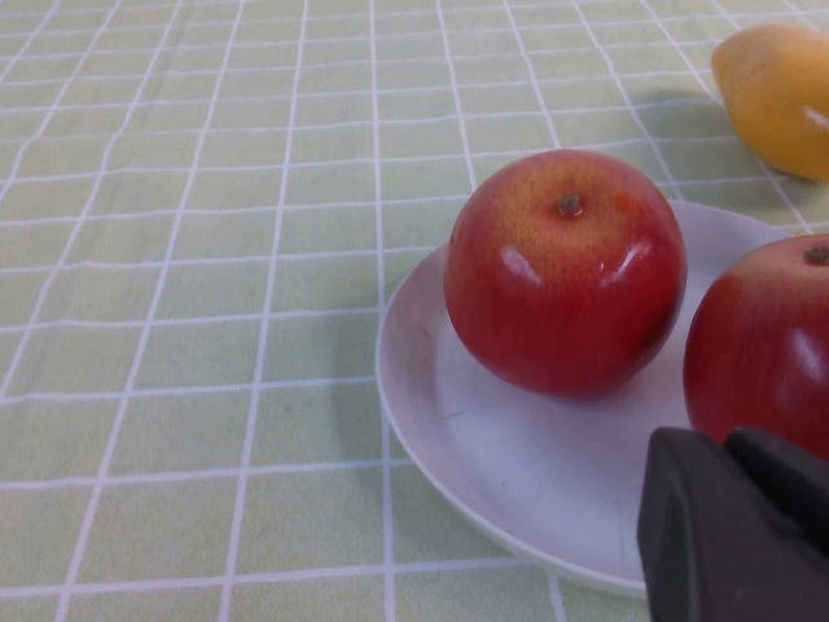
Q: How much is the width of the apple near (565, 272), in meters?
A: 0.076 m
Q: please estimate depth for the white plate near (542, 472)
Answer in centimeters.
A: 25.8 cm
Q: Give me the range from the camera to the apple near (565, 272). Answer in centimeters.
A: 23.2 cm
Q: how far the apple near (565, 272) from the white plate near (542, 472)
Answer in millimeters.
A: 69 mm
